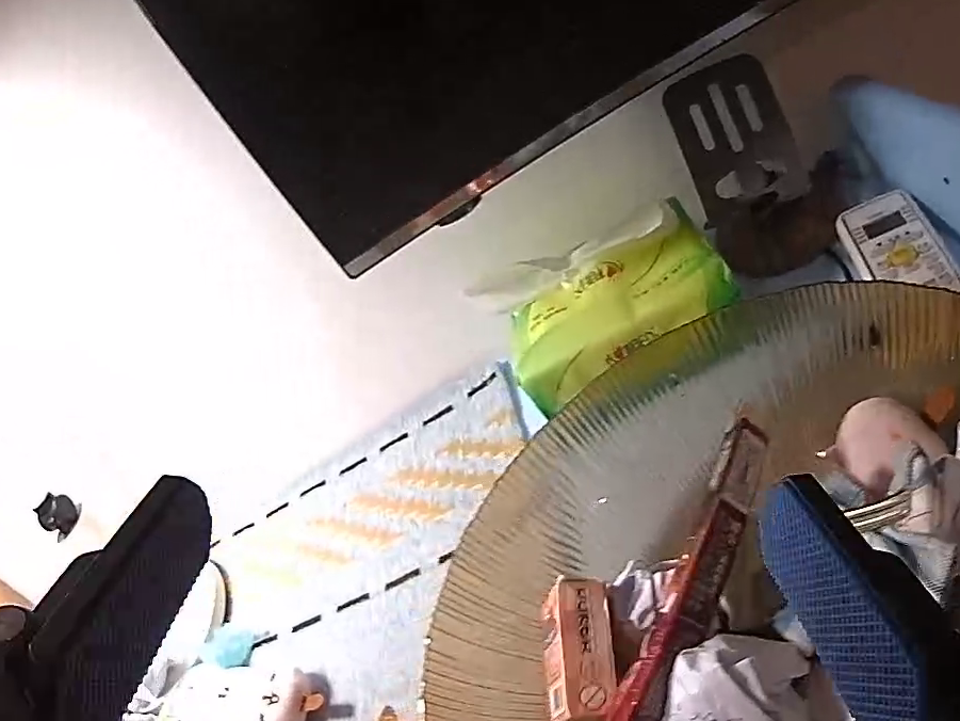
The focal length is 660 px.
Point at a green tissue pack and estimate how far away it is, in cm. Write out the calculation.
Position in the image: (624, 315)
Edge pixels: (511, 352), (701, 234)
Size in the image = √((701 - 511)² + (352 - 234)²) = 224 px
Actual size ≈ 13.4 cm
Distance = focal length × actual size / size in the image = 660 × 13.4 / 224 = 39.5 cm
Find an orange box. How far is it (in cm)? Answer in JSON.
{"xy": [579, 656], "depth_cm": 21.5}
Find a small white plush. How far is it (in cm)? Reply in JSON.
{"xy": [262, 704], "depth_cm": 31.0}
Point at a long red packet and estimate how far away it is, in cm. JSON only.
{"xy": [688, 613], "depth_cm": 19.7}
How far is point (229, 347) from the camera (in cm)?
46.3
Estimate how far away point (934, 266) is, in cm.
29.8
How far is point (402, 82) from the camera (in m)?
0.295
